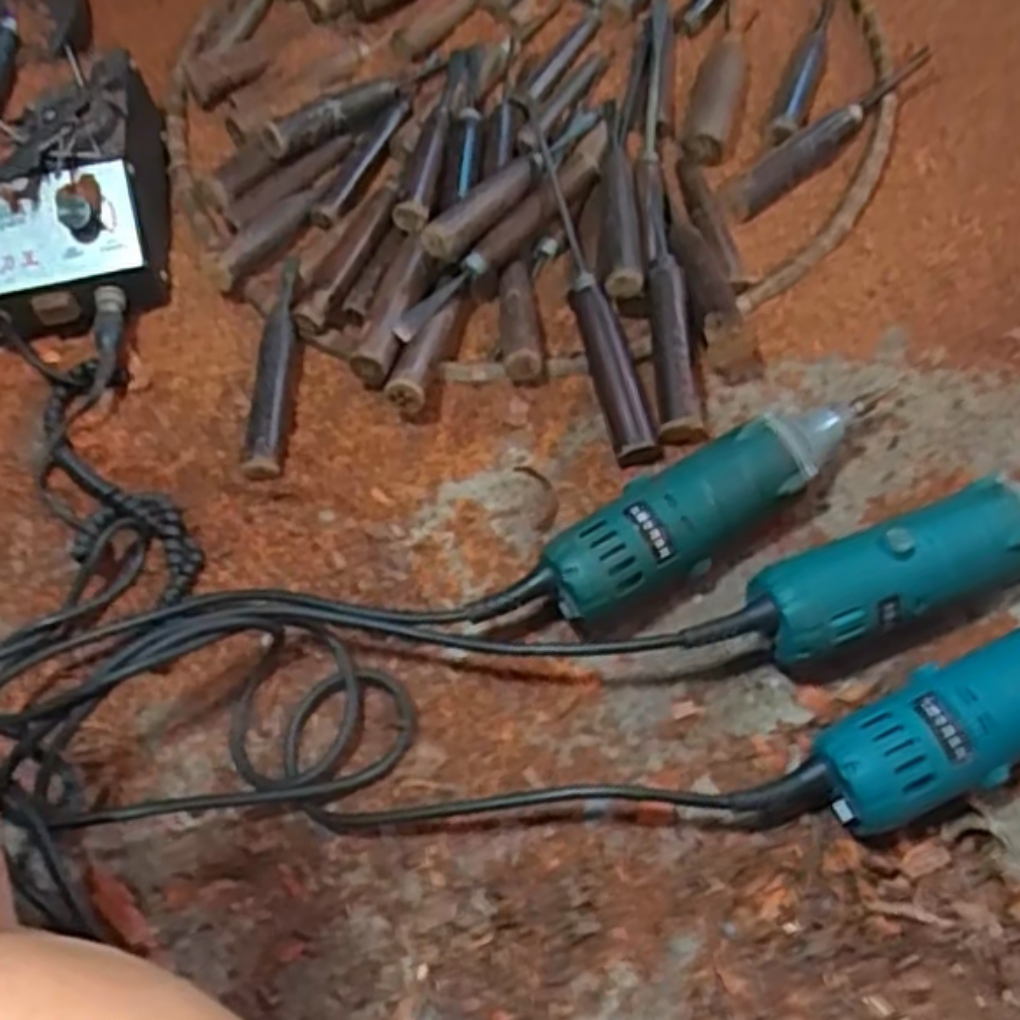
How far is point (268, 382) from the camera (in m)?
0.635
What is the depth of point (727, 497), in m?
0.545
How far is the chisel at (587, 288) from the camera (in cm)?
66.1
